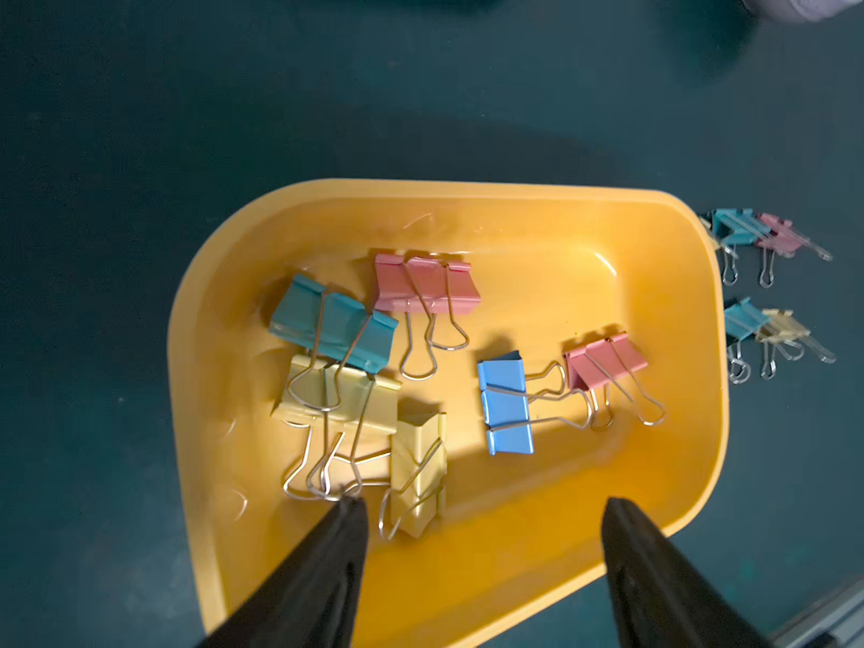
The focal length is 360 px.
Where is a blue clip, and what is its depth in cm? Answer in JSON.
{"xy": [505, 407], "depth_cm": 19.7}
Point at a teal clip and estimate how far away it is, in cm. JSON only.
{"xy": [331, 329], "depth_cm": 15.8}
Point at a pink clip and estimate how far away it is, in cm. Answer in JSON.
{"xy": [427, 283], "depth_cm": 17.7}
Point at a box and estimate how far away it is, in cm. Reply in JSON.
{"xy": [534, 538], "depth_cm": 17.5}
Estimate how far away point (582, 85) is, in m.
0.237
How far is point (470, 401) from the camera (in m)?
0.203
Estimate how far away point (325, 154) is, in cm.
17.1
